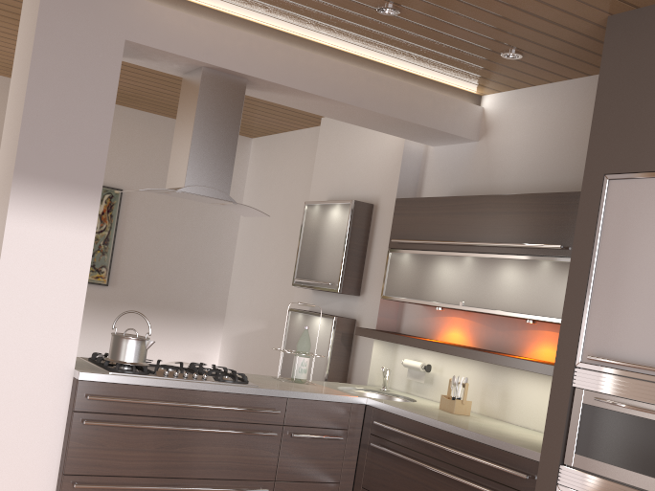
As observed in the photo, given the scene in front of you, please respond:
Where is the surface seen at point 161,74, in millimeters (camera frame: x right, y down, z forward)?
(-1098, -1131, 5607)

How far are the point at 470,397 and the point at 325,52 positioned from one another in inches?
79.6

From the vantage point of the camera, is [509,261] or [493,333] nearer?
[509,261]

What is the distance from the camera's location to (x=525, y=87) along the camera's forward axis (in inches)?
188

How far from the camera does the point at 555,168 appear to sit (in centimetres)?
448

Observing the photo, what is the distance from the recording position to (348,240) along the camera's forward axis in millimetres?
5428

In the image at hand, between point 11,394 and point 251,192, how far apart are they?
3971 millimetres

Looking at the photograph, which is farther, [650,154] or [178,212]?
[178,212]

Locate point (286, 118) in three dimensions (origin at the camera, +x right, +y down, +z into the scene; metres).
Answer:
(-0.31, -0.96, 6.45)

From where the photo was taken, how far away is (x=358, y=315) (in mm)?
5466

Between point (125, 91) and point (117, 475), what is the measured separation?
3.36 meters

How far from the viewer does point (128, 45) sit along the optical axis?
13.0ft

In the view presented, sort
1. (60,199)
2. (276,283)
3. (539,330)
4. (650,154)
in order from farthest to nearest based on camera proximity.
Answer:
(276,283)
(539,330)
(60,199)
(650,154)

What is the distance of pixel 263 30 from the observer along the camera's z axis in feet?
14.1

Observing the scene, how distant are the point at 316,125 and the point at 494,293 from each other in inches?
108

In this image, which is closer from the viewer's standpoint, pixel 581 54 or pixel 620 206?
pixel 620 206

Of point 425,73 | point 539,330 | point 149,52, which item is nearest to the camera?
point 149,52

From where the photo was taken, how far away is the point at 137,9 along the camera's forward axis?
3904mm

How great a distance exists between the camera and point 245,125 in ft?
22.9

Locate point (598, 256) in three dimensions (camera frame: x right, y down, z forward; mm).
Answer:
(1054, 44, 3411)

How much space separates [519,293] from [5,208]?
241 centimetres

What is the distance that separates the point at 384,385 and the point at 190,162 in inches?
73.6

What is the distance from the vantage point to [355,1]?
378 centimetres
